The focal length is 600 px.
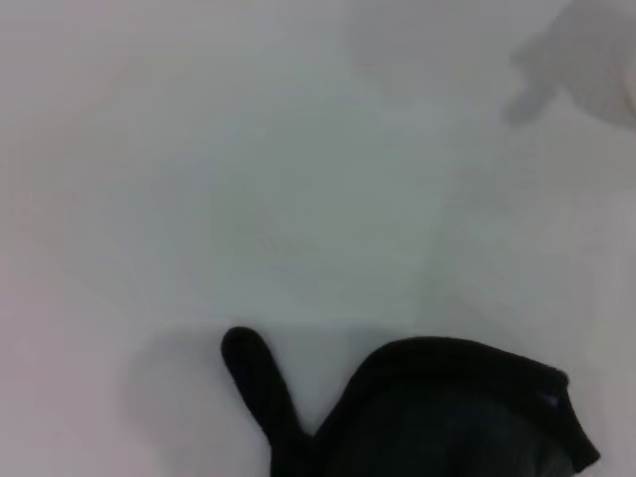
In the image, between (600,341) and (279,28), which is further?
(279,28)

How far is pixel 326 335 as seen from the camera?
22.4 cm

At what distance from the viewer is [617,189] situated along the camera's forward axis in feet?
0.774

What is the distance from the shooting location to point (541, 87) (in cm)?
25.4

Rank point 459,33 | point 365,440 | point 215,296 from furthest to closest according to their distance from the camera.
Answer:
point 459,33, point 215,296, point 365,440

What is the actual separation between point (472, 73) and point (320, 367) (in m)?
0.140

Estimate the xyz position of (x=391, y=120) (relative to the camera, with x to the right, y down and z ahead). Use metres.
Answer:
(0.033, -0.050, 0.254)

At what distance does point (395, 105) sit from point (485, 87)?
0.038 m

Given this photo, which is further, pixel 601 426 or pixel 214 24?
pixel 214 24

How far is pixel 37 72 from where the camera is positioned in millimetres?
274

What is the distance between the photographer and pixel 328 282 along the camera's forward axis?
231 millimetres

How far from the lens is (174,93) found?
26.6cm

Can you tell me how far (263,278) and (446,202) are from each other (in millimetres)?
78

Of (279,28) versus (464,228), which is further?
(279,28)

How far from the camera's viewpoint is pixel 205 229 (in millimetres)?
242

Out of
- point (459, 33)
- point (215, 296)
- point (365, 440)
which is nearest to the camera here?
point (365, 440)

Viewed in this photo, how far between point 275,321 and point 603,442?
12.0 centimetres

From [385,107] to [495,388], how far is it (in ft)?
0.397

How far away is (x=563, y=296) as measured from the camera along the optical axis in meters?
0.223

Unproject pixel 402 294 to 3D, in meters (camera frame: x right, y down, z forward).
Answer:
(0.034, 0.020, 0.227)

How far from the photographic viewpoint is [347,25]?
272 mm

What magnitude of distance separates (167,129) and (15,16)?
10.0cm

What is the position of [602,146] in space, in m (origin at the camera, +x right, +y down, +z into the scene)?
(0.116, -0.038, 0.243)
